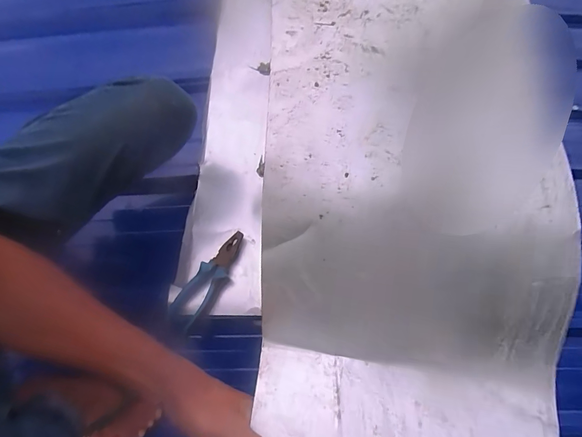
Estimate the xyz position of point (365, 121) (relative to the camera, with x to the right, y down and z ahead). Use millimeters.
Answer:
(67, -87, 308)

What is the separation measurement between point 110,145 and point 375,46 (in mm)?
357

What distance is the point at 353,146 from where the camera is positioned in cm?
30.4

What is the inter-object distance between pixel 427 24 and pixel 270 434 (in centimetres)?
43.8

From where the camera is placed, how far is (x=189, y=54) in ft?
2.599

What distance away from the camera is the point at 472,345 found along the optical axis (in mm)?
344

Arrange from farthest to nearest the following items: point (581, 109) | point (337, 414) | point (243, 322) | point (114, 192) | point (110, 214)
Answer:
point (581, 109), point (110, 214), point (243, 322), point (114, 192), point (337, 414)

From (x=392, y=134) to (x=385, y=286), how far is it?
0.142 meters

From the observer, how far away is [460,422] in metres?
0.347

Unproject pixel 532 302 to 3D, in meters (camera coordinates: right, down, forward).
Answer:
(0.231, 0.080, 0.335)

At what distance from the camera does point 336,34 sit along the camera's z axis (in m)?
0.324

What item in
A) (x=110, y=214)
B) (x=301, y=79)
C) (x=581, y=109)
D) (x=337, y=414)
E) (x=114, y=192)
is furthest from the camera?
(x=581, y=109)

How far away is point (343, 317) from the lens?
13.67 inches

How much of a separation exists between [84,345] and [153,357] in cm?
6.0

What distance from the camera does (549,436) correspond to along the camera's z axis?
34.3cm

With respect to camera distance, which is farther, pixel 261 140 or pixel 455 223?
pixel 261 140

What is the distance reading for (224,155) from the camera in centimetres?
69.2

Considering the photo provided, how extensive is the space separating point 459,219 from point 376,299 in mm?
106

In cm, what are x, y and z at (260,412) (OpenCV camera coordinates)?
(-2.9, 18.3, 33.2)

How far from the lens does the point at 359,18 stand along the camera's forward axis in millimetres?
338

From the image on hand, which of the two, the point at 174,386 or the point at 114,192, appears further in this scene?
the point at 114,192

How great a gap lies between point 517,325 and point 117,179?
49.5 cm
